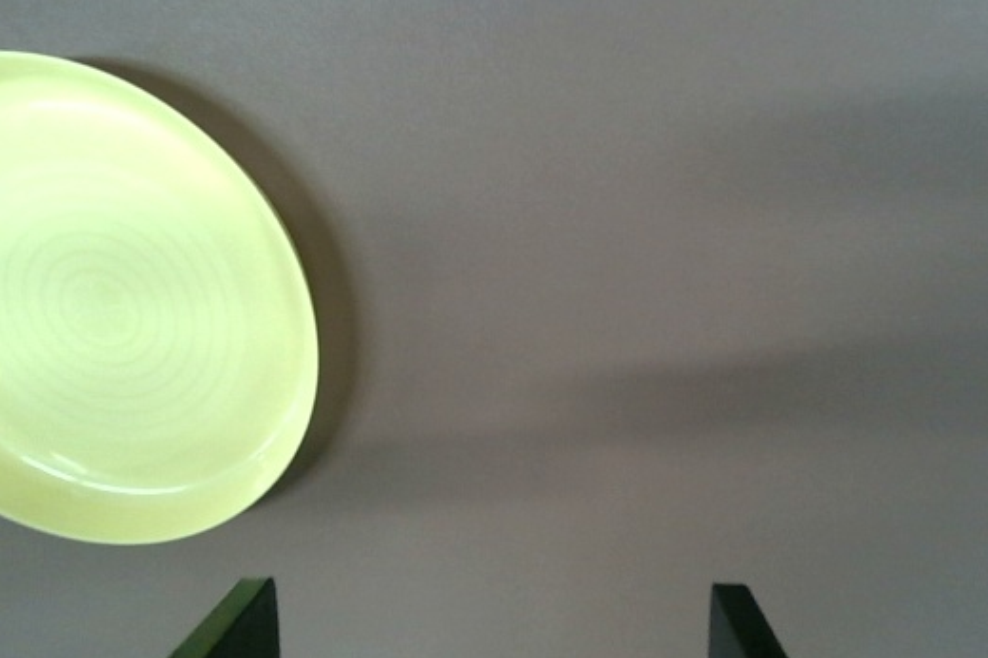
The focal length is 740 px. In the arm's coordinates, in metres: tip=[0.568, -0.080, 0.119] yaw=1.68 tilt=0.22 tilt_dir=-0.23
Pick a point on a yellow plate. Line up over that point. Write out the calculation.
Yellow plate: pixel (130, 339)
Spot straight below the gripper: (542, 386)
Offset right in the image ≈ -0.159 m
Offset up in the image ≈ 0.018 m
Image right, in the arm's axes = (cos(yaw), sin(yaw)) = (cos(1.68), sin(1.68)) = (-0.109, 0.994)
Image up, in the arm's axes = (-sin(yaw), cos(yaw)) = (-0.994, -0.109)
Move = offset right × image right + offset up × image up = -0.159 × (-0.109, 0.994) + 0.018 × (-0.994, -0.109) = (-0.001, -0.160) m
New position = tip + move = (0.568, -0.080) + (-0.001, -0.160) = (0.567, -0.240) m
Distance to move = √((-0.001)² + (-0.160)²) = 0.160 m
Lined up before the move (within 0.02 m)? 0.160 ≥ 0.02, so no
